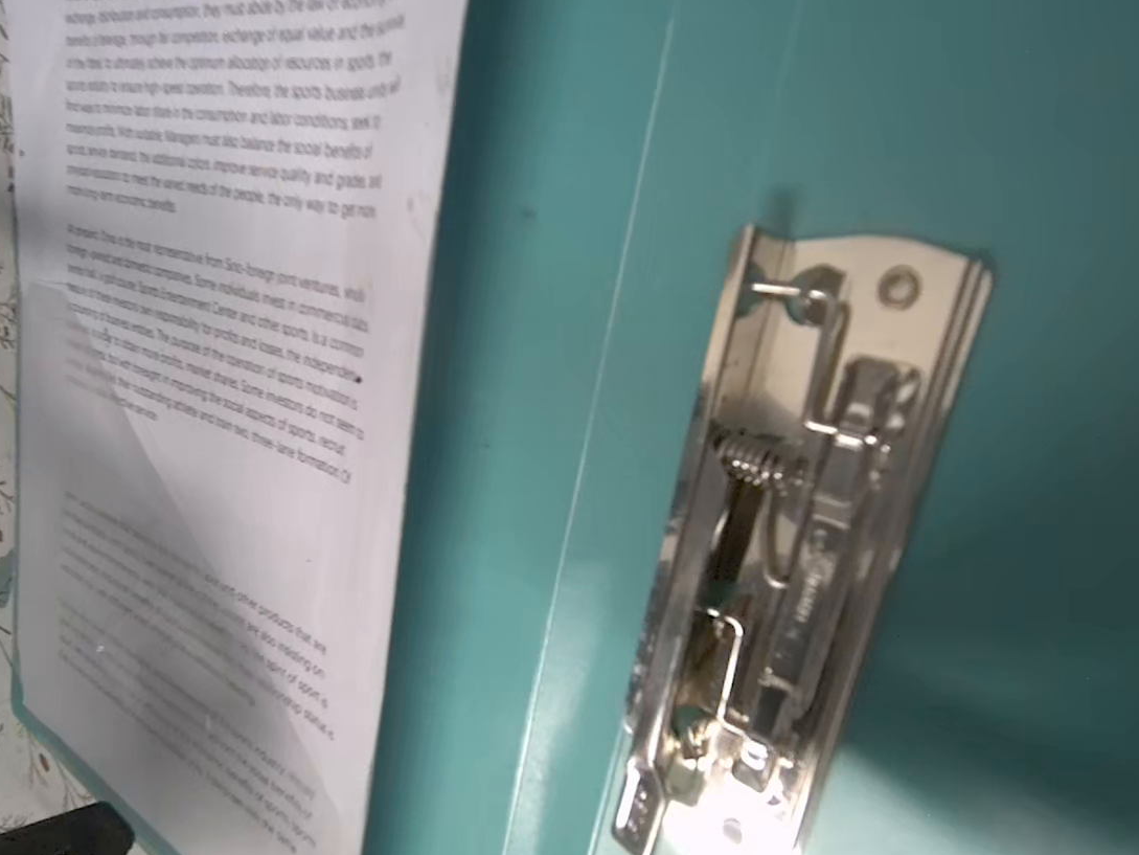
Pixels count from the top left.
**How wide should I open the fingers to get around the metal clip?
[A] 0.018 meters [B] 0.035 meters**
[B]

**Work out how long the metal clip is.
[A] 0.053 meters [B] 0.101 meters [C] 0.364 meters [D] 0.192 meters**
[B]

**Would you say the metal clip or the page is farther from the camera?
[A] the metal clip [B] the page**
[B]

